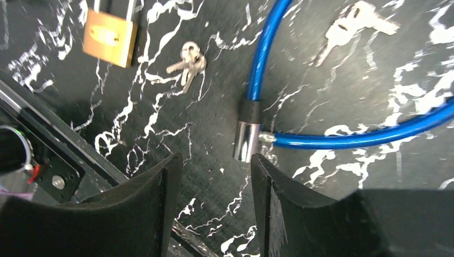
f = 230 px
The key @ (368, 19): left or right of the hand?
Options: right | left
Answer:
right
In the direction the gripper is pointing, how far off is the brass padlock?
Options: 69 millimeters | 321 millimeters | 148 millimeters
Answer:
148 millimeters
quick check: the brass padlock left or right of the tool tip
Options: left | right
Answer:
left
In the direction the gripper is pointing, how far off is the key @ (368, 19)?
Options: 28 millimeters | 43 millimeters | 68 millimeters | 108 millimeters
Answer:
108 millimeters
